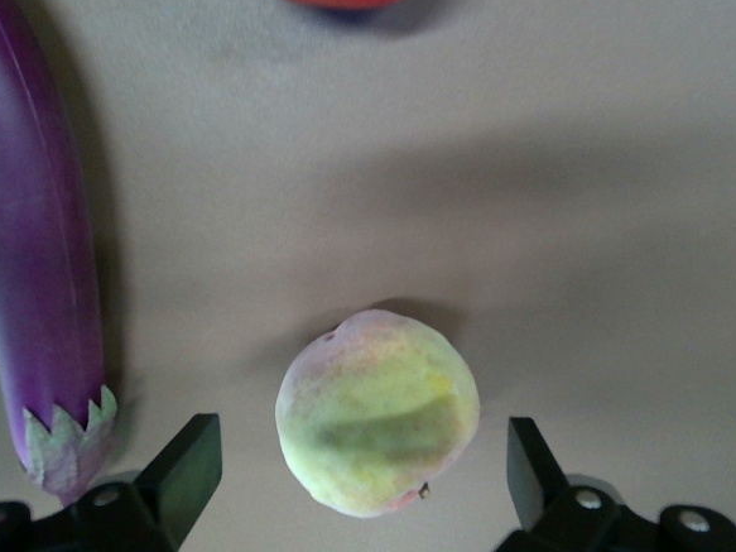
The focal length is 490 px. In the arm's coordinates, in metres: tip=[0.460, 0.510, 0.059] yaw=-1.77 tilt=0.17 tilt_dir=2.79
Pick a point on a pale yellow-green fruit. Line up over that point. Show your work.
Pale yellow-green fruit: pixel (376, 412)
Spot straight below the gripper: (368, 428)
Error right in the image: about 0.003 m
Error up in the image: about 0.005 m
Image right, in the arm's axes = (cos(yaw), sin(yaw)) = (cos(-1.77), sin(-1.77)) = (-0.198, -0.980)
Image up, in the arm's axes = (-sin(yaw), cos(yaw)) = (0.980, -0.198)
Move = error right * image right + error up * image up = 0.003 * (-0.198, -0.980) + 0.005 * (0.980, -0.198) = (0.004, -0.004) m
Target = tip + move = (0.460, 0.510) + (0.004, -0.004) = (0.464, 0.506) m
Distance to move = sqrt(0.004^2 + (-0.004)^2) = 0.006 m
Already lined up (within 0.02 m)? 0.006 < 0.02, so yes
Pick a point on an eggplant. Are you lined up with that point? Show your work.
Eggplant: pixel (48, 336)
Spot straight below the gripper: (368, 428)
Error right in the image: about -0.129 m
Error up in the image: about 0.018 m
Image right, in the arm's axes = (cos(yaw), sin(yaw)) = (cos(-1.77), sin(-1.77)) = (-0.198, -0.980)
Image up, in the arm's axes = (-sin(yaw), cos(yaw)) = (0.980, -0.198)
Move = error right * image right + error up * image up = -0.129 * (-0.198, -0.980) + 0.018 * (0.980, -0.198) = (0.043, 0.123) m
Target = tip + move = (0.460, 0.510) + (0.043, 0.123) = (0.503, 0.633) m
Distance to move = sqrt(0.043^2 + 0.123^2) = 0.130 m
Lined up (within 0.02 m)? 0.130 >= 0.02, so no
